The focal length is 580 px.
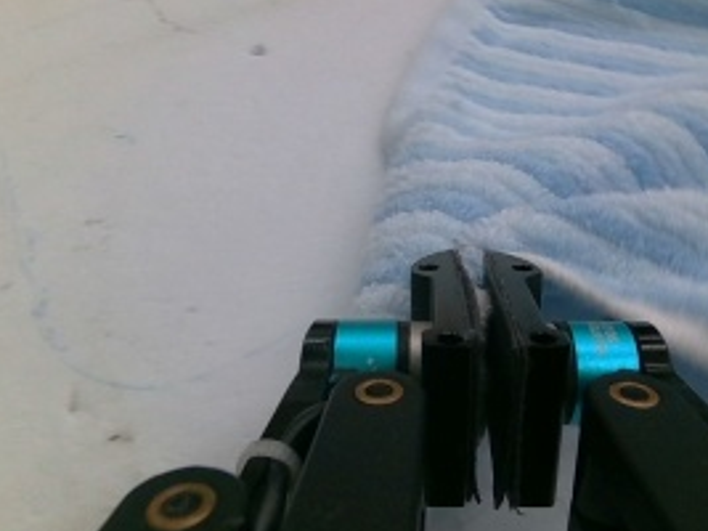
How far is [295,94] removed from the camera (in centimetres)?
19.6

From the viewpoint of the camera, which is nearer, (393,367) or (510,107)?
(393,367)

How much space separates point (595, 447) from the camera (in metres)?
0.067

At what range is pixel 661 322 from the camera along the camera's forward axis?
0.110m

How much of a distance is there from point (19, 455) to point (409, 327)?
91mm

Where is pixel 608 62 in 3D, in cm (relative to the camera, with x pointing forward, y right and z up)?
(19.0, 8.8, 7.0)

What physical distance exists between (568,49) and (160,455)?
0.180m

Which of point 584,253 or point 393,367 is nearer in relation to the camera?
point 393,367

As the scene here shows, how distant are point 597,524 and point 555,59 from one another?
167 millimetres

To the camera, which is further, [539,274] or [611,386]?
[539,274]

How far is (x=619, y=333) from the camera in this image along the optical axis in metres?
0.079

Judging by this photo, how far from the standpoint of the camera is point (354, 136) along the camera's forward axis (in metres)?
0.181

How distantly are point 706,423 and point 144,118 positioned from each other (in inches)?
7.13

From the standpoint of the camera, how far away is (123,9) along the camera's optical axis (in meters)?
0.236

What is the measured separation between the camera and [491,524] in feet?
0.354

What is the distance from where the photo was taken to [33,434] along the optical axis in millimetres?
127

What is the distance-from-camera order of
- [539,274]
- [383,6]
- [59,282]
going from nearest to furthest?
[539,274]
[59,282]
[383,6]

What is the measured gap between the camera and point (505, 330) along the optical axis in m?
0.081

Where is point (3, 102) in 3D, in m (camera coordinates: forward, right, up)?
(0.202, -0.115, 0.054)

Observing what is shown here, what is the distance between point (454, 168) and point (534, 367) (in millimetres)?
93

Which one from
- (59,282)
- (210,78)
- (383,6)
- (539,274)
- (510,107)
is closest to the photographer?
(539,274)

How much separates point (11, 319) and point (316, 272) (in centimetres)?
7.3

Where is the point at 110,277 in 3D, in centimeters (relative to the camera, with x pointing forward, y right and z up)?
(15.2, -6.1, -0.3)
